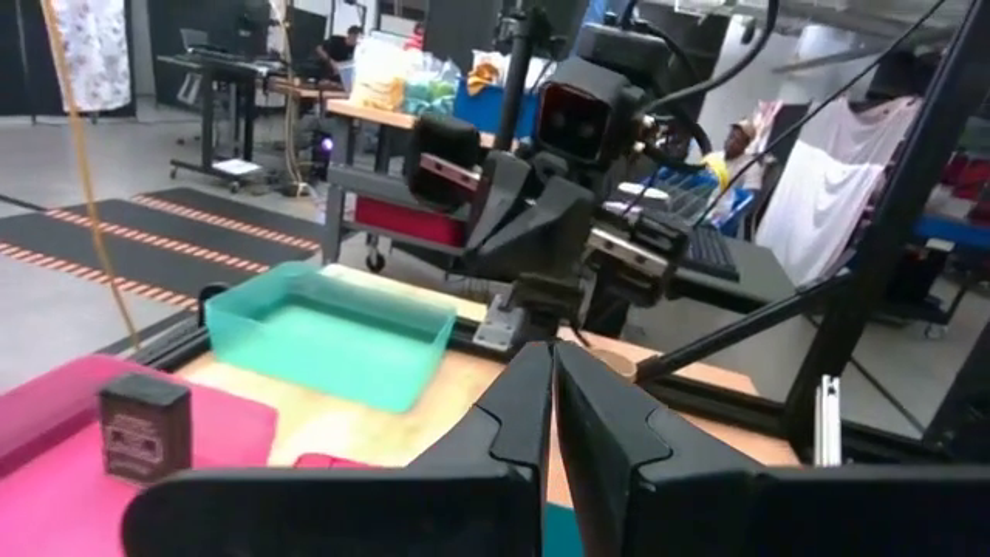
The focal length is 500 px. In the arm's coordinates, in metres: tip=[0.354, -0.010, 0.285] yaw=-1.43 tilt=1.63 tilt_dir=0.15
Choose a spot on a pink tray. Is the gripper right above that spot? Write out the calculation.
Pink tray: pixel (64, 502)
Going straight down, the gripper lands: below the image
Offset right in the image ≈ -0.278 m
Offset up in the image ≈ 0.205 m
Image right, in the arm's axes = (cos(yaw), sin(yaw)) = (cos(-1.43), sin(-1.43)) = (0.140, -0.990)
Image up, in the arm's axes = (-sin(yaw), cos(yaw)) = (0.990, 0.140)
Move = offset right × image right + offset up × image up = -0.278 × (0.140, -0.990) + 0.205 × (0.990, 0.140) = (0.164, 0.304) m
New position = tip + move = (0.354, -0.010) + (0.164, 0.304) = (0.518, 0.294) m
Length of the move = √(0.164² + 0.304²) = 0.345 m
Lined up (within 0.02 m)? 0.345 ≥ 0.02, so no
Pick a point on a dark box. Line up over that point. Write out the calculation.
Dark box: pixel (146, 410)
Going straight down, the gripper lands: below the image
Offset right in the image ≈ -0.235 m
Offset up in the image ≈ 0.227 m
Image right, in the arm's axes = (cos(yaw), sin(yaw)) = (cos(-1.43), sin(-1.43)) = (0.140, -0.990)
Image up, in the arm's axes = (-sin(yaw), cos(yaw)) = (0.990, 0.140)
Move = offset right × image right + offset up × image up = -0.235 × (0.140, -0.990) + 0.227 × (0.990, 0.140) = (0.192, 0.264) m
New position = tip + move = (0.354, -0.010) + (0.192, 0.264) = (0.546, 0.254) m
Length of the move = √(0.192² + 0.264²) = 0.326 m
Lined up already (within 0.02 m)? 0.326 ≥ 0.02, so no
